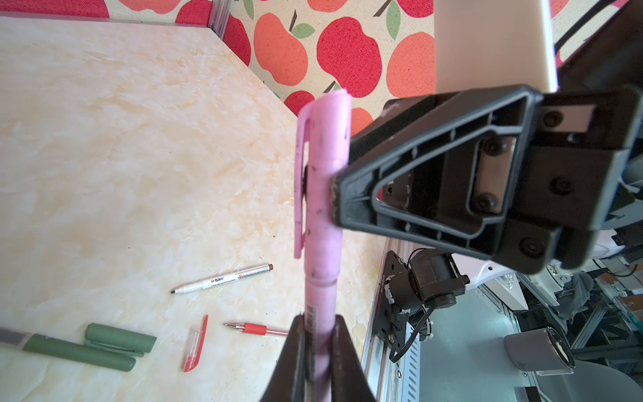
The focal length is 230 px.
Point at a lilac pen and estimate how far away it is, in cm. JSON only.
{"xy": [325, 116], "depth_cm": 6.6}
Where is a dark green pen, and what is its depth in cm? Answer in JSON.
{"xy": [110, 362], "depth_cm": 20.4}
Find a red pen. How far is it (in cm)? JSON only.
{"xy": [251, 328], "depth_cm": 28.4}
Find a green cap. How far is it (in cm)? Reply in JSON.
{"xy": [103, 337], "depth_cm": 20.7}
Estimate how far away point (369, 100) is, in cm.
60.5
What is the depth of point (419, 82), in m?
0.54
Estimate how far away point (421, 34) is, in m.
0.50
